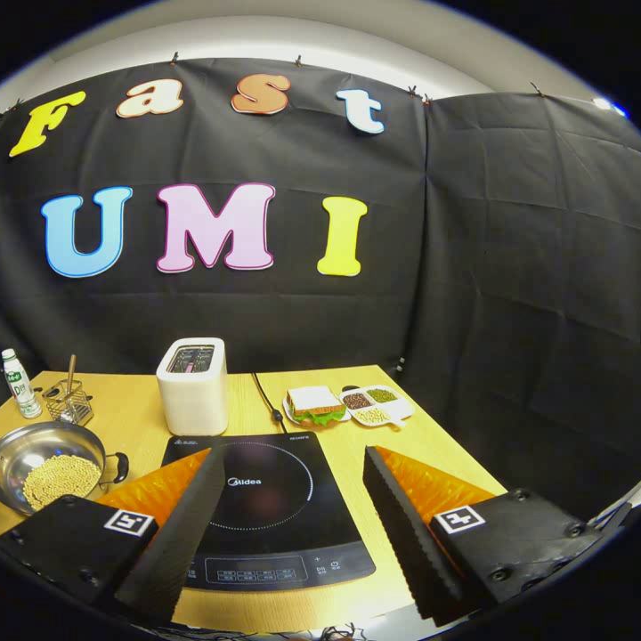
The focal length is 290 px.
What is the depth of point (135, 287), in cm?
80.3
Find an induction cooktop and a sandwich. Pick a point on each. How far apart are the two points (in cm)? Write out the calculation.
Induction cooktop: pixel (280, 544), depth ≈ 24.9 cm
Sandwich: pixel (316, 408), depth ≈ 58.1 cm
Difference in the image plane ≈ 12.2 cm
Depth difference = 58.1 - 24.9 = 33.2 cm
Total distance = sqrt(difference in the image plane^2 + depth difference^2) = sqrt(12.2^2 + 33.2^2) = 35.4 cm
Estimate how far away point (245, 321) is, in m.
0.943
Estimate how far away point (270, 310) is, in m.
0.956
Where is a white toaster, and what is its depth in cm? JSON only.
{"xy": [194, 363], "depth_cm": 56.2}
